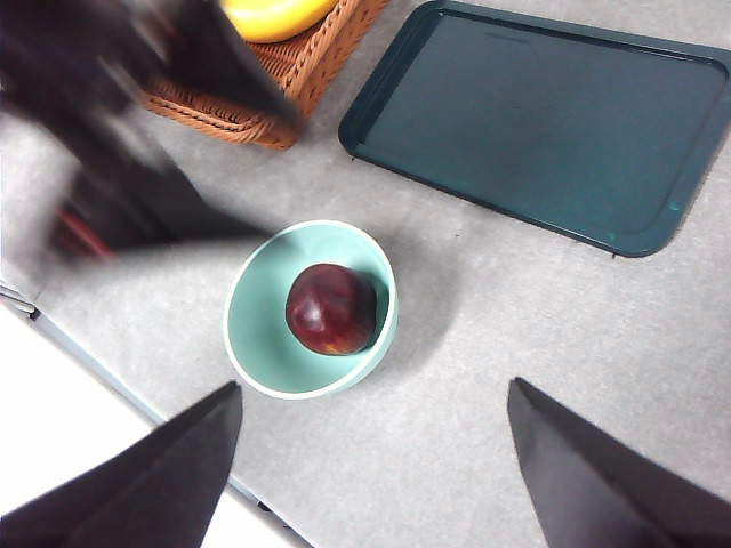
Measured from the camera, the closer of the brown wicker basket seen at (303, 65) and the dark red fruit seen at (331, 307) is the dark red fruit.
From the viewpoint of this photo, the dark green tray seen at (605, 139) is 358mm away.
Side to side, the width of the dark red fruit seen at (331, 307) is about 57mm.
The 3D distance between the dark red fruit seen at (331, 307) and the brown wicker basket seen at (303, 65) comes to 202mm.
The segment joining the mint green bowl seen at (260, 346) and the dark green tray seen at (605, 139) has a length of 274mm.
